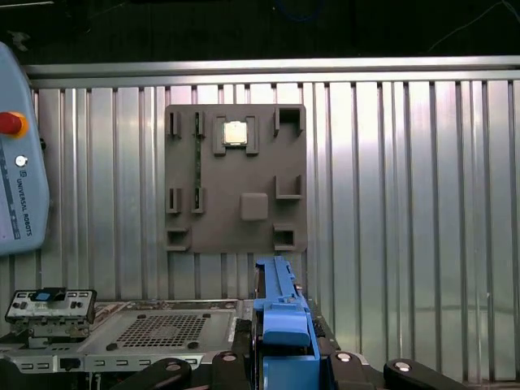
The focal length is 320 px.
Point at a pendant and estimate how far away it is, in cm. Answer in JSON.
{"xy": [16, 162], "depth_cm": 43.4}
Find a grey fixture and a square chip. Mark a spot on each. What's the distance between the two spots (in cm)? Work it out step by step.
Grey fixture: pixel (236, 179), depth ≈ 46.5 cm
Square chip: pixel (236, 132), depth ≈ 45.5 cm
Gap across the image ≈ 6.6 cm
Depth gap = 46.5 − 45.5 = 1.0 cm
Total distance = √(gap across the image² + depth gap²) = √(6.6² + 1.0²) = 6.7 cm
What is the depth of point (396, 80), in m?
0.479
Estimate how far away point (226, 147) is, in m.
0.462
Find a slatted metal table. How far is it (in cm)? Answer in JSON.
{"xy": [406, 204], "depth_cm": 47.6}
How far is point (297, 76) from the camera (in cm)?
47.8
